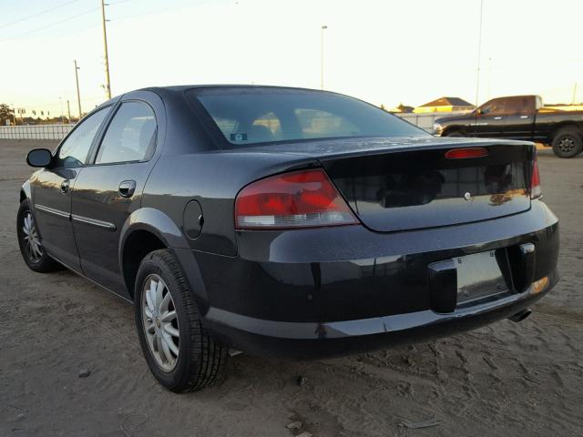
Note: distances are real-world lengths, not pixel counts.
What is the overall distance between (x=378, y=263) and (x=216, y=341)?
2.86ft

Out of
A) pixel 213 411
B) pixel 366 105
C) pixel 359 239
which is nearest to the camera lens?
pixel 359 239

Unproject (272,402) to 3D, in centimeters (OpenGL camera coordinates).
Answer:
(-9, -90, -255)

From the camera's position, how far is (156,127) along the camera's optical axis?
293cm

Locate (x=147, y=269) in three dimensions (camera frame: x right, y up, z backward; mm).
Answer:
(-744, -265, -2695)

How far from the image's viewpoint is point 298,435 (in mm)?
2250

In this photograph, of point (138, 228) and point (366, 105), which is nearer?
point (138, 228)

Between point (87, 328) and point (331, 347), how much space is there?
2.13 meters

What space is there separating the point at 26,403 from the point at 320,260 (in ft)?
5.61

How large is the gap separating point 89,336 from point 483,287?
8.08ft

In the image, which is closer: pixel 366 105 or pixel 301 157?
pixel 301 157

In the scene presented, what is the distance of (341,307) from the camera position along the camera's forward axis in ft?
6.64

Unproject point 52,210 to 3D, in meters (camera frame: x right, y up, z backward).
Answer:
(-1.86, 0.06, -4.07)

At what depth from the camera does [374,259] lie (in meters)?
2.02

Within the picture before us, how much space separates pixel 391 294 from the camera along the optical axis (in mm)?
2057

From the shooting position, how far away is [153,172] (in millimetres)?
2740

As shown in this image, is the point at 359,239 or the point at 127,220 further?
the point at 127,220

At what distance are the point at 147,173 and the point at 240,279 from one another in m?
1.01

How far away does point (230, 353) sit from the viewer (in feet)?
8.36

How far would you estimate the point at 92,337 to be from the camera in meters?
3.38

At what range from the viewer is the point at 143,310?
2854 millimetres

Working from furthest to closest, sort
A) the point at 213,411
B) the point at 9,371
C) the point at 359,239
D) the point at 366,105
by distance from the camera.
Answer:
the point at 366,105, the point at 9,371, the point at 213,411, the point at 359,239

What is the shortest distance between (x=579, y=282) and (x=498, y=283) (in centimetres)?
223
